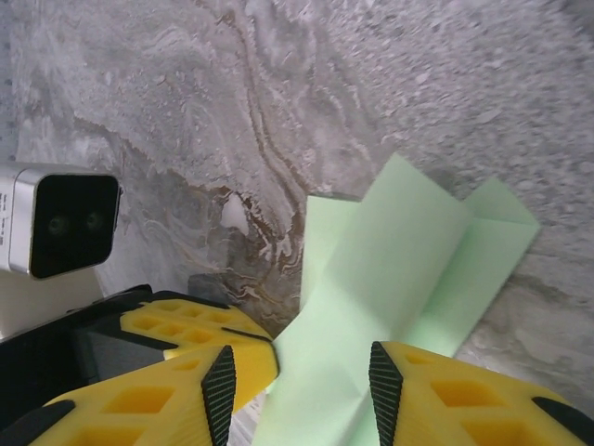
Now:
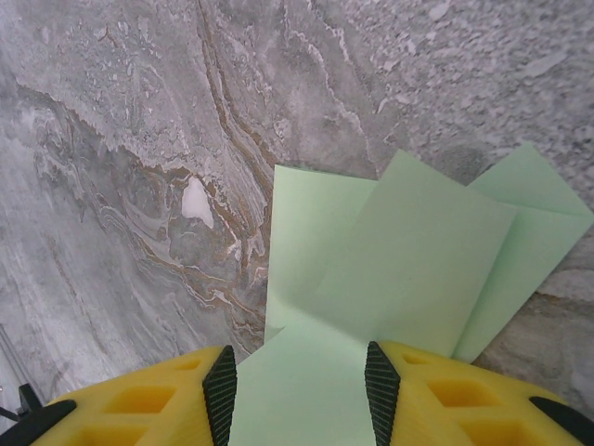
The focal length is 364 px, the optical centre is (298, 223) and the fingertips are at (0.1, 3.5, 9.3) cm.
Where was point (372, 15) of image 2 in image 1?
[377, 78]
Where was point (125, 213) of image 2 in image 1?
[168, 225]
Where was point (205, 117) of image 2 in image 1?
[246, 147]
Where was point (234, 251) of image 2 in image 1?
[265, 253]
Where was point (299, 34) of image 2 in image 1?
[324, 88]
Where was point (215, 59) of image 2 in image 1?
[257, 102]
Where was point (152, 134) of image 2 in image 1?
[199, 159]
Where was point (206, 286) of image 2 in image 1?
[238, 284]
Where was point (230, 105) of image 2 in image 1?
[268, 138]
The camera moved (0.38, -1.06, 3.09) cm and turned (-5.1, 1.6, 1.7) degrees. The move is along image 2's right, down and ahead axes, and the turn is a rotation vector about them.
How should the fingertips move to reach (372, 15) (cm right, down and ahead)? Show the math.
Match in image 1: (377, 78)
Lens distortion: small
Without the rotation = (377, 78) rotated by (5.1, -1.6, -1.7) degrees = (364, 38)
Shift in y = 38 - 15 = 23 px
Pixels from centre = 38 - 223 = -185 px
Depth = (focal length * move down - pixels from centre * move ahead) / shift = (364 * (-1.06) - (-185) * 3.09) / 23 = (-385.84 - (-571.65)) / 23 = 185.81 / 23 = 8.1 cm
Right of the camera = (x - centre x) * depth / focal length = (372 - 298) * 8.1 / 364 = 1.6 cm
Down from the camera = (y - centre y) * depth / focal length = (15 - 223) * 8.1 / 364 = -4.6 cm
From the fingertips = (right, down, depth) - fingertips = (1.6, -4.6, 8.1) - (0.1, 3.5, 9.3) = (1.5, -8.1, -1.2) cm
Between the fingers? no
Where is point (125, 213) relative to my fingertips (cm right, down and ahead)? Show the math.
Match in image 1: (168, 225)
Lens distortion: small
Without the rotation = (168, 225) rotated by (5.1, -1.6, -1.7) degrees = (156, 196)
Shift in x = 156 - 125 = 31 px
Pixels from centre = 156 - 298 = -142 px
Depth = (focal length * move right - pixels from centre * move ahead) / shift = (364 * 0.38 - (-142) * 3.09) / 31 = (138.32 - (-438.78)) / 31 = 577.1 / 31 = 18.6 cm
Right of the camera = (x - centre x) * depth / focal length = (125 - 298) * 18.6 / 364 = -8.8 cm
Down from the camera = (y - centre y) * depth / focal length = (213 - 223) * 18.6 / 364 = -0.5 cm
From the fingertips = (right, down, depth) - fingertips = (-8.8, -0.5, 18.6) - (0.1, 3.5, 9.3) = (-8.9, -4.0, 9.3) cm
Between the fingers? no
